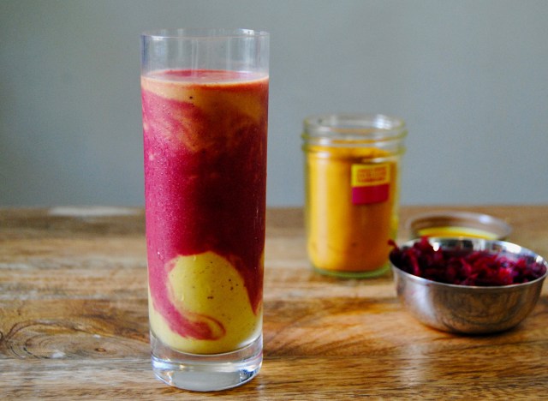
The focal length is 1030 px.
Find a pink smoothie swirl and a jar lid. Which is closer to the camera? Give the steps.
Pink smoothie swirl: pixel (204, 182), depth ≈ 48.2 cm
Jar lid: pixel (458, 225), depth ≈ 72.3 cm
Comparison: 48.2 < 72.3
Closer to the camera: pink smoothie swirl
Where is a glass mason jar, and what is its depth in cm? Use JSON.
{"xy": [352, 191], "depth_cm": 64.1}
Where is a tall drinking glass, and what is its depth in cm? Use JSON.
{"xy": [205, 201], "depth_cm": 48.4}
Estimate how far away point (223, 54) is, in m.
0.482
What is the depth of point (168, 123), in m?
0.481
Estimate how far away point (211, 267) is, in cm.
49.2
